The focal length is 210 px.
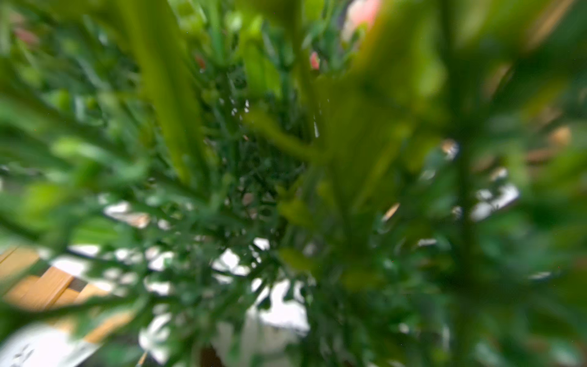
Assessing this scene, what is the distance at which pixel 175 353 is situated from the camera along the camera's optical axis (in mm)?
65

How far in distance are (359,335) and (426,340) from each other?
25 mm

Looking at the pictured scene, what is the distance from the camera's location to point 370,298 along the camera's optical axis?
81 mm

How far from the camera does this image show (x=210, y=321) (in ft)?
0.212

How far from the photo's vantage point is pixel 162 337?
0.207 ft

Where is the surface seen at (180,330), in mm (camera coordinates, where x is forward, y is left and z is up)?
(68, 35, -46)

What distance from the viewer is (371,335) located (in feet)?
0.212

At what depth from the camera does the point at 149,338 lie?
65 mm

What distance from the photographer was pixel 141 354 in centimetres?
6.8

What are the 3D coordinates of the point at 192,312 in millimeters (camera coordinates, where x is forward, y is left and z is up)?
(76, 34, -45)

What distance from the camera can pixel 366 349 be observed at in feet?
0.208

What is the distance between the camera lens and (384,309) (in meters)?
0.077

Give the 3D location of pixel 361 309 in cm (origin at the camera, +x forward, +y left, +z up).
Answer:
(6.1, -2.2, -3.5)
